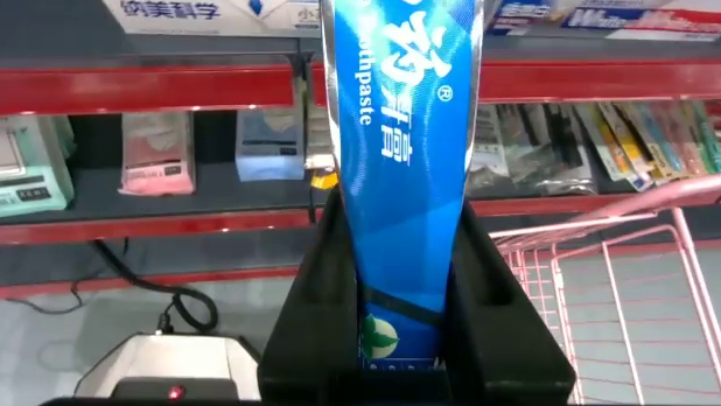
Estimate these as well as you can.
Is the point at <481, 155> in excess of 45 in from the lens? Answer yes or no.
no

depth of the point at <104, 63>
roughly 286 mm

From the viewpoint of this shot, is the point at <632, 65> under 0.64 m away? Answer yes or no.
yes

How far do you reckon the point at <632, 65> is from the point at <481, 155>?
roughly 311 mm

